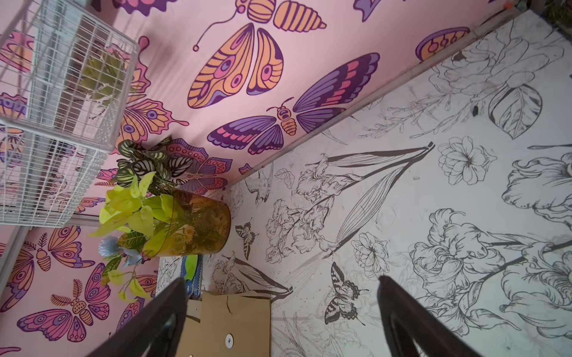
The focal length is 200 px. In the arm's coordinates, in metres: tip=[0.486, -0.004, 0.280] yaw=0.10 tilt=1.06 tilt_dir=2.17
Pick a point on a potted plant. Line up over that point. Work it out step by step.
Potted plant: pixel (172, 222)
Where the gripper would land: (407, 277)
Offset right in the image ≈ -0.418 m
Offset up in the image ≈ 0.096 m
Image right, in the arm's axes = (cos(yaw), sin(yaw)) = (cos(0.10), sin(0.10)) = (0.995, 0.100)
Image up, in the arm's axes = (-sin(yaw), cos(yaw)) = (-0.100, 0.995)
Move = offset right · image right + offset up · image up = -0.418 · (0.995, 0.100) + 0.096 · (-0.100, 0.995) = (-0.426, 0.054) m
Target = tip + move = (0.486, -0.004) + (-0.426, 0.054) = (0.060, 0.050) m
Distance to move = √((-0.426)² + 0.054²) = 0.429 m
Already lined up (within 0.02 m)? 0.429 ≥ 0.02, so no
